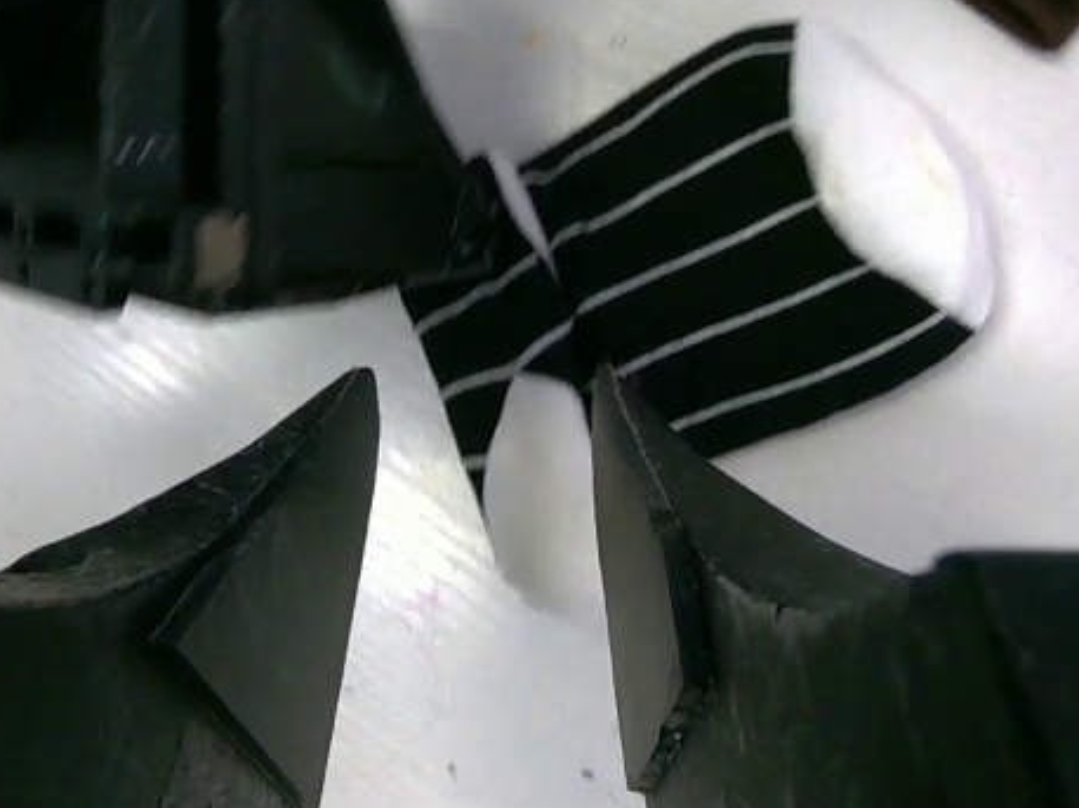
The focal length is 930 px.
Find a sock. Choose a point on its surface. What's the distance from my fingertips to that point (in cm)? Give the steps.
Where the fingertips would meet: pixel (480, 397), depth ≈ 14.9 cm
Sock: pixel (759, 239), depth ≈ 20.0 cm
Forward = object depth - fingertip depth = 20.0 - 14.9 = 5.1 cm
Right of the fingertips ≈ 5.8 cm
Down from the fingertips ≈ -2.8 cm
Distance = sqrt(forward^2 + right^2 + down^2) = sqrt(5.1^2 + 5.8^2 + (-2.8)^2) = 8.2 cm
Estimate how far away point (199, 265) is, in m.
0.122
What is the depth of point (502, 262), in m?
0.207
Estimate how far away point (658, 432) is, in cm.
11.6
